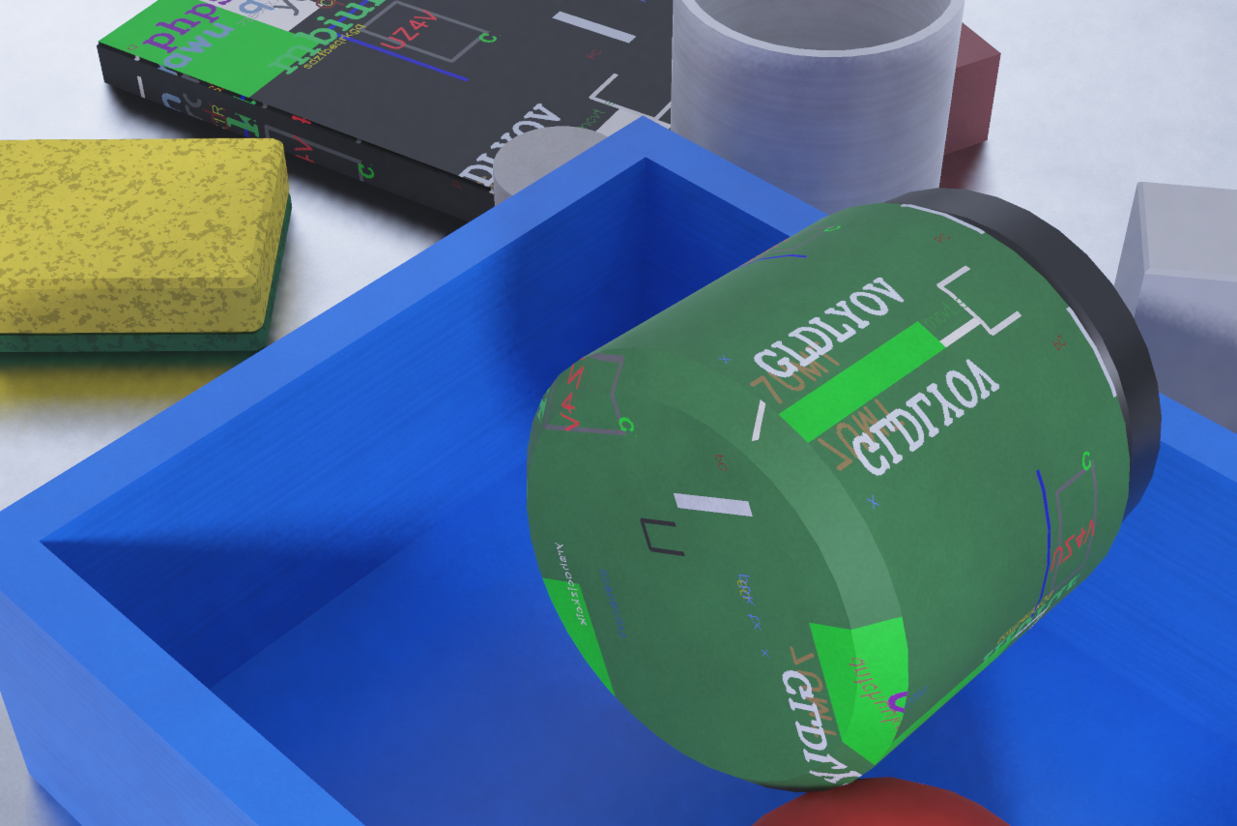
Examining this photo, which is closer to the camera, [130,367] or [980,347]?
[980,347]

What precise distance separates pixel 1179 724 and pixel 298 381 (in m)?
0.21

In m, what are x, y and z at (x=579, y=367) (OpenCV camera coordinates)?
(-0.007, -0.008, 0.343)

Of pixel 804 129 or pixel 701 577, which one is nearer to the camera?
pixel 701 577

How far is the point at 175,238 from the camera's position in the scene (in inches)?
20.80

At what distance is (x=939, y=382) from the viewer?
330 millimetres

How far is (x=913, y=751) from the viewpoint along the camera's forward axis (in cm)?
43.0

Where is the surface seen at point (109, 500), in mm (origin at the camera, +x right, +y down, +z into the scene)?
(-102, 18, 388)

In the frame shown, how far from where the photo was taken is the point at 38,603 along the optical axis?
367 mm

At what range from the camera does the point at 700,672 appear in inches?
13.71

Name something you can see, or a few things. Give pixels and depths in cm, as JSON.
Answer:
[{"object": "jar", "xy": [841, 480], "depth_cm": 31.1}]

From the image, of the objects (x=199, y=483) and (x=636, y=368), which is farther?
(x=199, y=483)

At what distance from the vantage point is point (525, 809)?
0.42 m

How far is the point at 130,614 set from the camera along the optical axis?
0.41 m

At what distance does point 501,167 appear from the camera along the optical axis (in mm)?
500

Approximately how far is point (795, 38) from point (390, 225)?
0.13 metres

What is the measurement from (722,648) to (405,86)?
0.31m

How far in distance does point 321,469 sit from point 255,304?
0.332 ft
